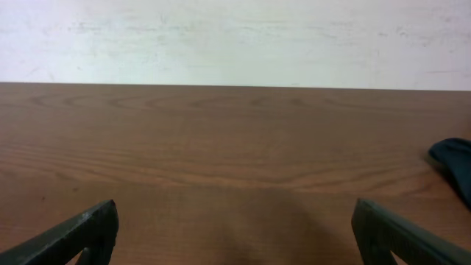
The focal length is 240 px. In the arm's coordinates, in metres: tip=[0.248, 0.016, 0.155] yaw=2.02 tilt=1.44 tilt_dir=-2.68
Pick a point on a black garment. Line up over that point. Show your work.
Black garment: pixel (450, 151)
Where the gripper would land: below the image
Gap right in the image ≈ 0.295 m
Gap up in the image ≈ 0.205 m
Image right, in the arm's axes = (cos(yaw), sin(yaw)) = (cos(2.02), sin(2.02)) = (-0.434, 0.901)
Image up, in the arm's axes = (-sin(yaw), cos(yaw)) = (-0.901, -0.434)
Move = gap right × image right + gap up × image up = 0.295 × (-0.434, 0.901) + 0.205 × (-0.901, -0.434) = (-0.313, 0.177) m
New position = tip + move = (0.248, 0.016) + (-0.313, 0.177) = (-0.065, 0.193) m
Distance to move = √((-0.313)² + 0.177²) = 0.360 m
Lined up already (within 0.02 m)? 0.360 ≥ 0.02, so no
